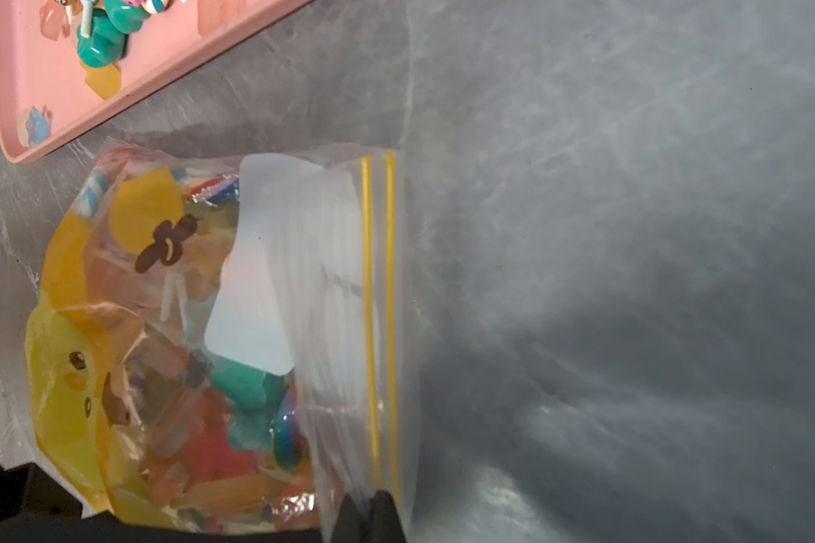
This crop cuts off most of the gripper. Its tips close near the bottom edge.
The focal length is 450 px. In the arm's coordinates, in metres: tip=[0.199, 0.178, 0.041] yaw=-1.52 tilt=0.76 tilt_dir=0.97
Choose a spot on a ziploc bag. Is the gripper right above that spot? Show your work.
Ziploc bag: pixel (225, 406)
Going straight down, the gripper lands at: (443, 460)
Error right in the image ≈ -0.061 m
Error up in the image ≈ 0.008 m
Image right, in the arm's axes = (cos(yaw), sin(yaw)) = (cos(-1.52), sin(-1.52)) = (0.051, -0.999)
Image up, in the arm's axes = (-sin(yaw), cos(yaw)) = (0.999, 0.051)
Move = error right × image right + error up × image up = -0.061 × (0.051, -0.999) + 0.008 × (0.999, 0.051) = (0.005, 0.061) m
Target = tip + move = (0.199, 0.178) + (0.005, 0.061) = (0.204, 0.239) m
Length of the move = √(0.005² + 0.061²) = 0.061 m
Lined up (within 0.02 m)? 0.061 ≥ 0.02, so no
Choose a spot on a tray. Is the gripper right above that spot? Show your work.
Tray: pixel (39, 74)
Going straight down, the gripper lands at: (443, 460)
Error right in the image ≈ -0.269 m
Error up in the image ≈ 0.150 m
Image right, in the arm's axes = (cos(yaw), sin(yaw)) = (cos(-1.52), sin(-1.52)) = (0.051, -0.999)
Image up, in the arm's axes = (-sin(yaw), cos(yaw)) = (0.999, 0.051)
Move = error right × image right + error up × image up = -0.269 × (0.051, -0.999) + 0.150 × (0.999, 0.051) = (0.136, 0.276) m
Target = tip + move = (0.199, 0.178) + (0.136, 0.276) = (0.335, 0.454) m
Length of the move = √(0.136² + 0.276²) = 0.308 m
Lined up (within 0.02 m)? 0.308 ≥ 0.02, so no
